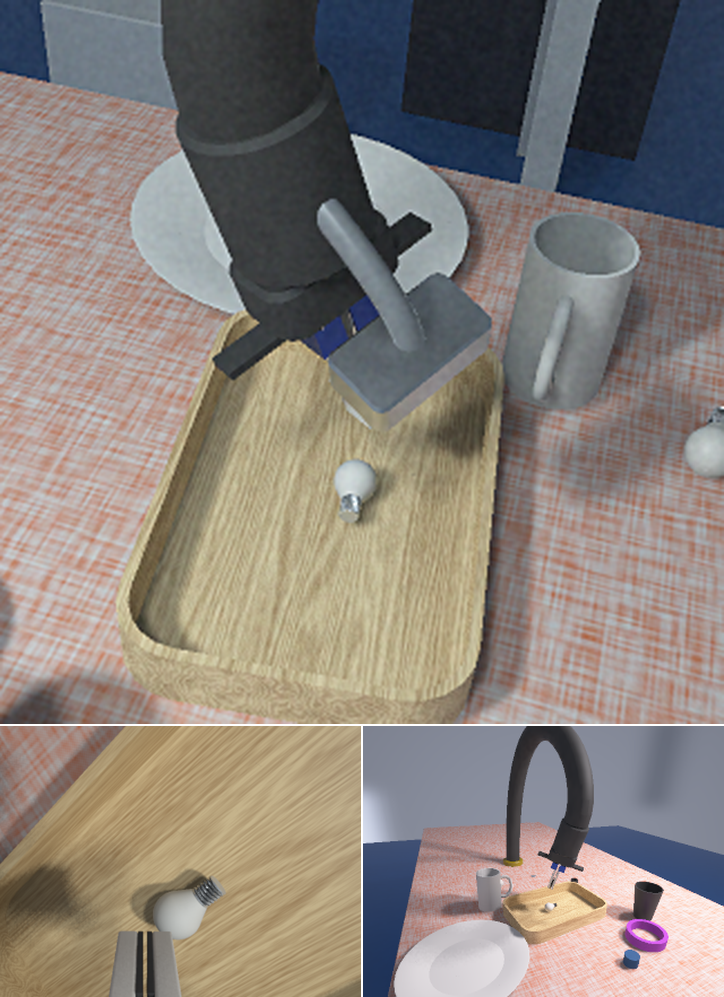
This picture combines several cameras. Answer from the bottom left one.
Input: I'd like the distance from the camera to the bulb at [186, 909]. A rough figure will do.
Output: 14 cm
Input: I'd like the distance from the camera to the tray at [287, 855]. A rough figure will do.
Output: 15 cm
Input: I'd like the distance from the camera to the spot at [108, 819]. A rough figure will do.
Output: 17 cm
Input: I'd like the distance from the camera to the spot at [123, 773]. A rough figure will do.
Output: 15 cm
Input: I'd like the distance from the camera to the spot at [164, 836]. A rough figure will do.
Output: 16 cm
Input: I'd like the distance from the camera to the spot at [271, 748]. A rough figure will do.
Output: 15 cm
